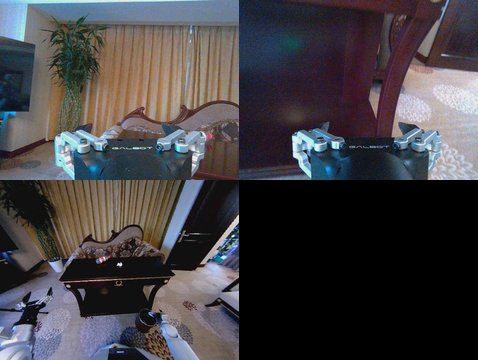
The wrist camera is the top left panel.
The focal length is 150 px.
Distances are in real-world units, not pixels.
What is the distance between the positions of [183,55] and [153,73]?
587mm

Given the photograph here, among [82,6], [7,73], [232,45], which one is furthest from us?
[232,45]

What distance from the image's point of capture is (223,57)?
8.147ft

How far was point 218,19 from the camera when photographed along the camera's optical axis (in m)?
2.27

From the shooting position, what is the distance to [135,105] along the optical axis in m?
2.62

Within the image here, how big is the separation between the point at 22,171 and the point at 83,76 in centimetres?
142.4

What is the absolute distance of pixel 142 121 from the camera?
2.04 meters

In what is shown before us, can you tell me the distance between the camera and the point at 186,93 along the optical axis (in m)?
2.50

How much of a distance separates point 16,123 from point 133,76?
199.7cm

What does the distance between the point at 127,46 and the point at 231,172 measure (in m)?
2.49

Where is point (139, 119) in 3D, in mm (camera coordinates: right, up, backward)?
(273, -385, -2048)

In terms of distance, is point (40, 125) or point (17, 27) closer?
point (17, 27)

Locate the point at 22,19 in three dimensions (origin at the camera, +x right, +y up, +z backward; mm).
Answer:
(-1479, 1088, -2200)

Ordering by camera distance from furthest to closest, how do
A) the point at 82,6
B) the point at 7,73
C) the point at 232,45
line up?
the point at 232,45, the point at 82,6, the point at 7,73

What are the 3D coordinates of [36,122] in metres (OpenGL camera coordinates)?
(-1.474, -0.531, -2.557)

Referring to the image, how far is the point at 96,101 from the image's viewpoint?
8.904ft

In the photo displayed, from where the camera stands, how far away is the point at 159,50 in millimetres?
2618

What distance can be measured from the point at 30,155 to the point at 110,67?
6.353ft

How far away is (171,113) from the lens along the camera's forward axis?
8.294 ft

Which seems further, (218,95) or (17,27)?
(218,95)

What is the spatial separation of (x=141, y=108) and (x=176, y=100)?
77.0cm

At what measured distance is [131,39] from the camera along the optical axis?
2.71m

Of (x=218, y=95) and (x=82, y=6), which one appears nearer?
(x=82, y=6)
